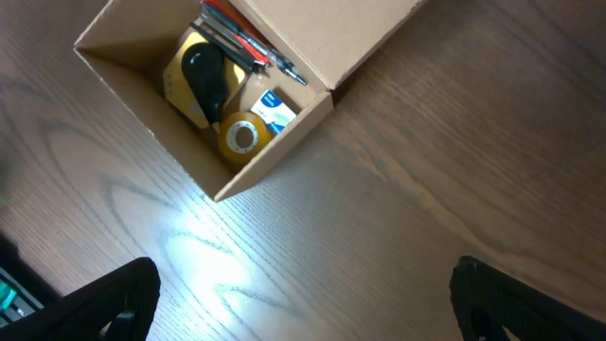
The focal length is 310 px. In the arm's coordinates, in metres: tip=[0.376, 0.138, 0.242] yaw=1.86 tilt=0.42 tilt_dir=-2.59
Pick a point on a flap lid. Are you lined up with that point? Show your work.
Flap lid: pixel (333, 31)
Where the gripper would land: (327, 195)
Error right in the picture ≈ 0.008 m
Error up in the picture ≈ 0.136 m
Picture right, in the arm's axes = (cos(yaw), sin(yaw)) = (cos(1.86), sin(1.86)) = (-0.285, 0.958)
Picture up, in the arm's axes = (-sin(yaw), cos(yaw)) = (-0.958, -0.285)
Move = error right · picture right + error up · picture up = 0.008 · (-0.285, 0.958) + 0.136 · (-0.958, -0.285) = (-0.133, -0.031) m
Goal = tip + move = (0.376, 0.138) + (-0.133, -0.031) = (0.243, 0.107) m
Distance to move = √((-0.133)² + (-0.031)²) = 0.137 m
Lined up (within 0.02 m)? 0.137 ≥ 0.02, so no
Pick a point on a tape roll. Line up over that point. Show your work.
Tape roll: pixel (244, 135)
Where the gripper would land: (327, 195)
Error right in the picture ≈ -0.089 m
Error up in the picture ≈ 0.065 m
Picture right, in the arm's axes = (cos(yaw), sin(yaw)) = (cos(1.86), sin(1.86)) = (-0.285, 0.958)
Picture up, in the arm's axes = (-sin(yaw), cos(yaw)) = (-0.958, -0.285)
Move = error right · picture right + error up · picture up = -0.089 · (-0.285, 0.958) + 0.065 · (-0.958, -0.285) = (-0.037, -0.104) m
Goal = tip + move = (0.376, 0.138) + (-0.037, -0.104) = (0.339, 0.034) m
Distance to move = √((-0.037)² + (-0.104)²) = 0.110 m
Lined up before the move (within 0.02 m)? 0.110 ≥ 0.02, so no
